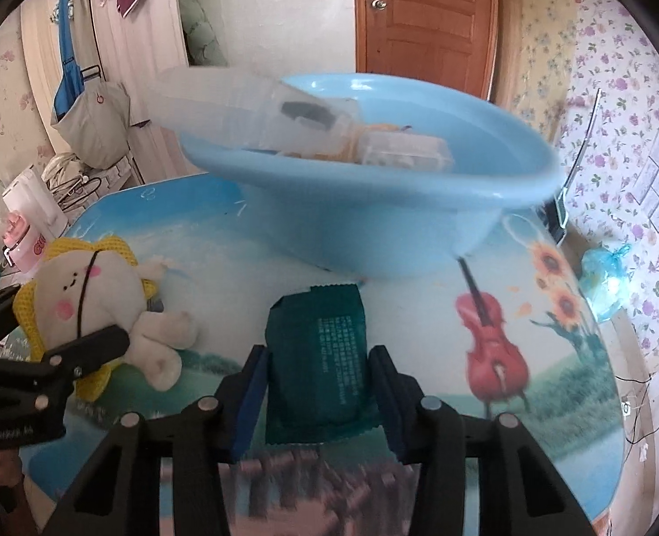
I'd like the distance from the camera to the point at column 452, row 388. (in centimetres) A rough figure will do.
I'd say 12 centimetres.

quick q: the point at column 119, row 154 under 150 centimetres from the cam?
yes

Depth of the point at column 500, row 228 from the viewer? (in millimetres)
About 210 millimetres from the camera.

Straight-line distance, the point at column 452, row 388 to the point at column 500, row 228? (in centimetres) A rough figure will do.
roughly 16 centimetres

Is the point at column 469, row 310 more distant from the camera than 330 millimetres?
no

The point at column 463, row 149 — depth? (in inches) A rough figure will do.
It's 8 inches away.

